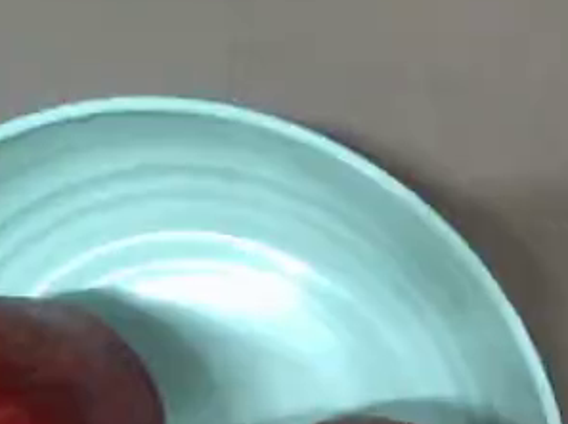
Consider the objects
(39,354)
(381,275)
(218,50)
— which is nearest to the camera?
(39,354)

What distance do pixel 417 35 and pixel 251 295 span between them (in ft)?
0.259

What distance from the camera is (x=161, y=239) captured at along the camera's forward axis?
0.200 meters

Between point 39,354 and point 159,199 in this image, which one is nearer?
point 39,354

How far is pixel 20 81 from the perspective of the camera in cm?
22.0

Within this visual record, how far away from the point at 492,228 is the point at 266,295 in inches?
2.39

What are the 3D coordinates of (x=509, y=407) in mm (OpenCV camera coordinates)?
(54, 47, 168)

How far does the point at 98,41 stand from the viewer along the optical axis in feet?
0.704

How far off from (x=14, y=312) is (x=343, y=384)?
0.255 ft

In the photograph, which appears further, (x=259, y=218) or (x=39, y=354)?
(x=259, y=218)

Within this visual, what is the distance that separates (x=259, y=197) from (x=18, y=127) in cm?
5.7

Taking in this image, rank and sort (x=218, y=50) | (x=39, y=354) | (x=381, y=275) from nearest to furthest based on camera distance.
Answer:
(x=39, y=354)
(x=381, y=275)
(x=218, y=50)

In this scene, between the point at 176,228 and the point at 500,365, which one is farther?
the point at 176,228

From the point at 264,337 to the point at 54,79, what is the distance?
90mm

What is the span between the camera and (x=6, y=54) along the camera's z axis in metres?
0.221

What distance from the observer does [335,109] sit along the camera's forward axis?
199 mm

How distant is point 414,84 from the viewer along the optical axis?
19.4 centimetres

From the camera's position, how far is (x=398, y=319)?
0.181 meters

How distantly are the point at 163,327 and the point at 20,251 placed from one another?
4.2cm

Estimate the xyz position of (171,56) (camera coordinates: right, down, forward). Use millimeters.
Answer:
(-28, -40, 210)

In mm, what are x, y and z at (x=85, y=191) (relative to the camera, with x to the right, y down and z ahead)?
(-49, -4, 201)

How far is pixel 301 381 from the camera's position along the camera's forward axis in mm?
190

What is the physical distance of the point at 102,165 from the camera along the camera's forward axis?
0.649 feet
